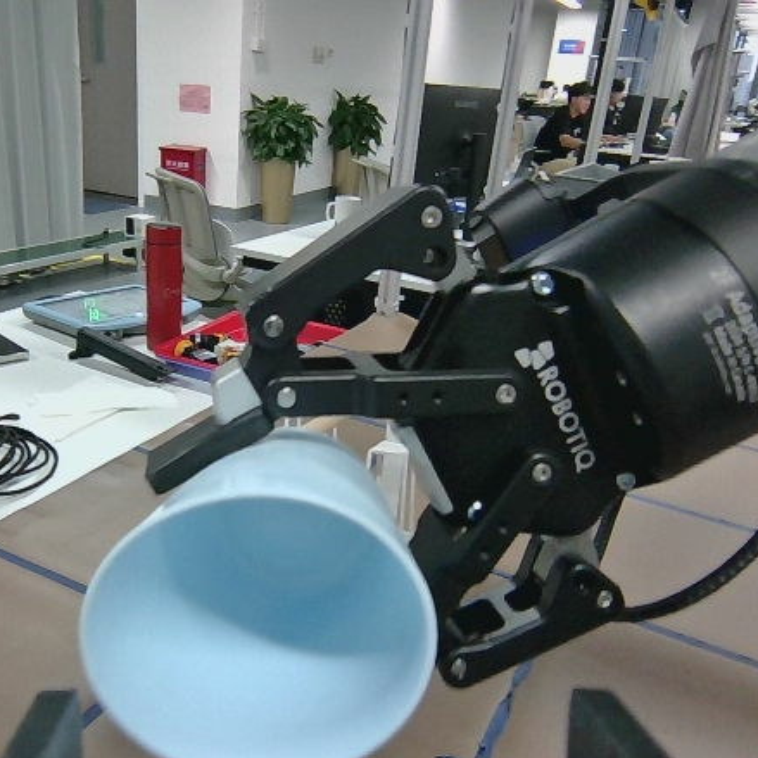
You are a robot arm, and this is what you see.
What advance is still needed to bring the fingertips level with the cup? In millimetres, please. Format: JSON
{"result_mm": 59}
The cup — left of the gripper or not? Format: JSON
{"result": true}
